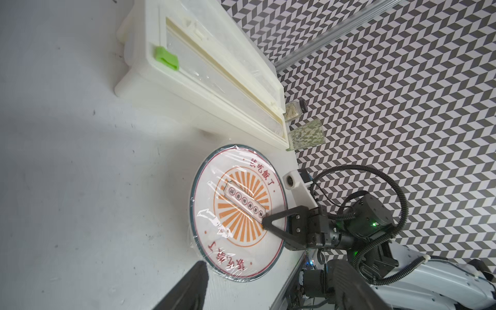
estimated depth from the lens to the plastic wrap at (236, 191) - 0.260 m.
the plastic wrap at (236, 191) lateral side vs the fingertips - Left.
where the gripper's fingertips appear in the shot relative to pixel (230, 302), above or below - Above.
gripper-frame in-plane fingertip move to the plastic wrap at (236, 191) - Left: 0.027 m / down: 0.069 m.
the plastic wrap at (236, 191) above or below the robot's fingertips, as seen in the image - Above.
